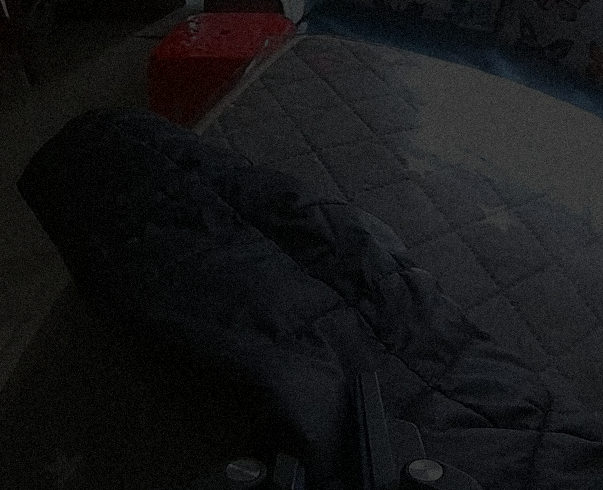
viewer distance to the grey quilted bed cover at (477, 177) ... 344 mm
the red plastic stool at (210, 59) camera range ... 890 mm
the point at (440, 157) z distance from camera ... 357 mm
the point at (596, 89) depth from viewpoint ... 1217 mm
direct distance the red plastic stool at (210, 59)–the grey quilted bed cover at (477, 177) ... 744 mm
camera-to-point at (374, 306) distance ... 156 mm
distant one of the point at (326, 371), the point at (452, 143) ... the point at (452, 143)
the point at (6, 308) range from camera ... 1086 mm
